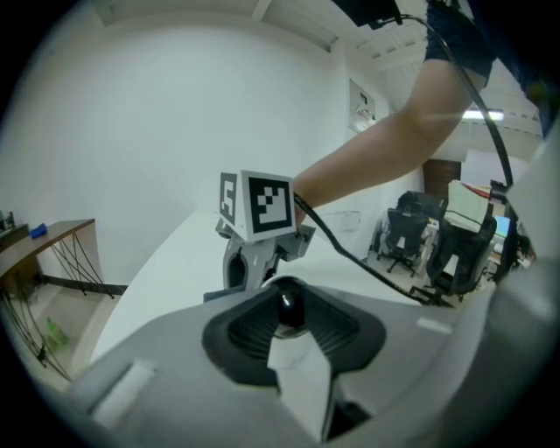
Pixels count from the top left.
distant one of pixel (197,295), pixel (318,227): pixel (318,227)
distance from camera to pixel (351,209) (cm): 121.7
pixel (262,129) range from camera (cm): 87.6
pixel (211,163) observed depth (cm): 80.9
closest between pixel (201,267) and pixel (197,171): pixel (201,267)
